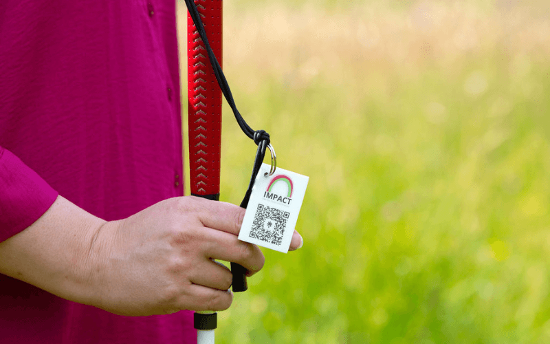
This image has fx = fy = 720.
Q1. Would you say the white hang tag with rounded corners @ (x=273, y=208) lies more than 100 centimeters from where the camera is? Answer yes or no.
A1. no

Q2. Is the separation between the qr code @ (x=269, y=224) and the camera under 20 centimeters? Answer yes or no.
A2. no

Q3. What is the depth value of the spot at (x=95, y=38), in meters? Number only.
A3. 0.556

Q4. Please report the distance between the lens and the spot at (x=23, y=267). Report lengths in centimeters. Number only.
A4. 47.6

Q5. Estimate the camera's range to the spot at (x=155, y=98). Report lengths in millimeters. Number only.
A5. 601

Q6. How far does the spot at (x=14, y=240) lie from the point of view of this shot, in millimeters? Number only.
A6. 471

